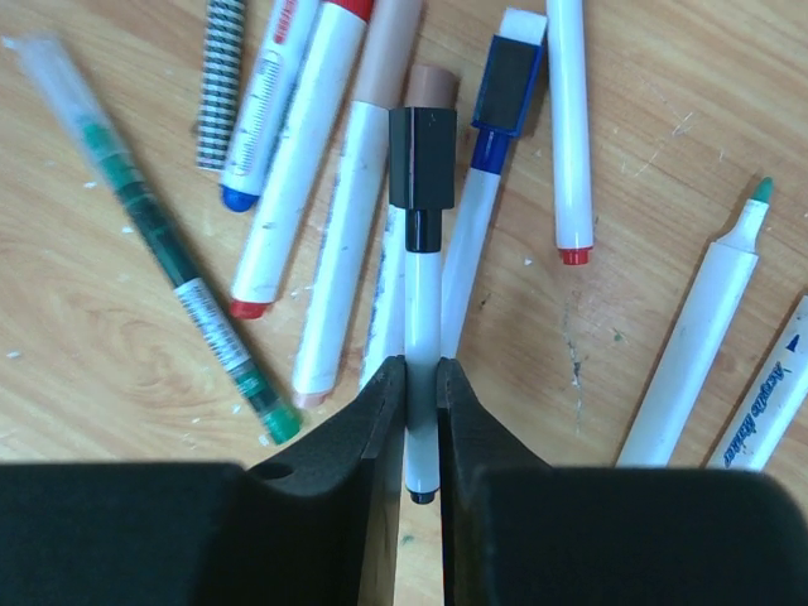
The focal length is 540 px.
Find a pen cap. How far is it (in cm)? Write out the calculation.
Position in the image: (422, 126)
Endpoints: (422, 107), (422, 251)
Apparent size = 251 - 107 = 144 px
True size ~ 3.2 cm
Distance from the camera = focal length * true size / apparent size = 540 * 3.2 / 144 = 12.0 cm
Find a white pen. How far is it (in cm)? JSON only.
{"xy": [731, 258], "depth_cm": 14.3}
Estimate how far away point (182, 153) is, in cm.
16.6
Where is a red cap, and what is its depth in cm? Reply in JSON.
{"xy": [244, 309], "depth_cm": 16.4}
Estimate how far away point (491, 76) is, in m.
0.14
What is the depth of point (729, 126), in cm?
14.5
